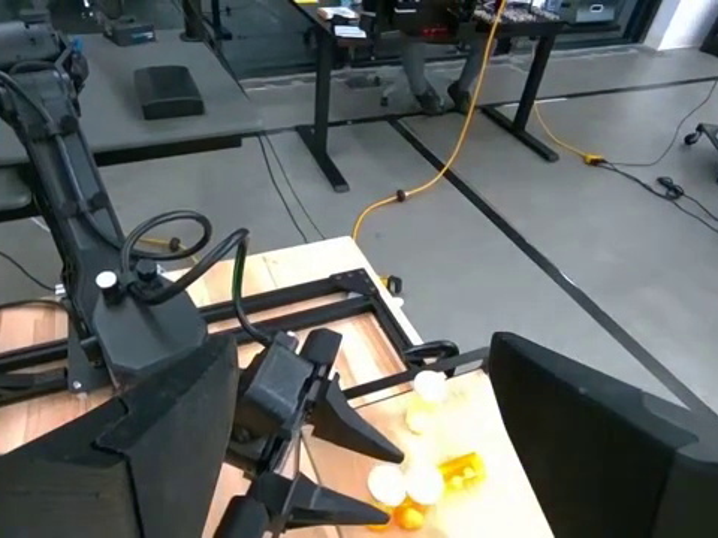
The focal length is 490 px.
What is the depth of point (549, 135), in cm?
315.6
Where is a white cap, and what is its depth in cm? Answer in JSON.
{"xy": [386, 480], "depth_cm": 34.1}
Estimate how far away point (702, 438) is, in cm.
6.2
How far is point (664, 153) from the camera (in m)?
3.054
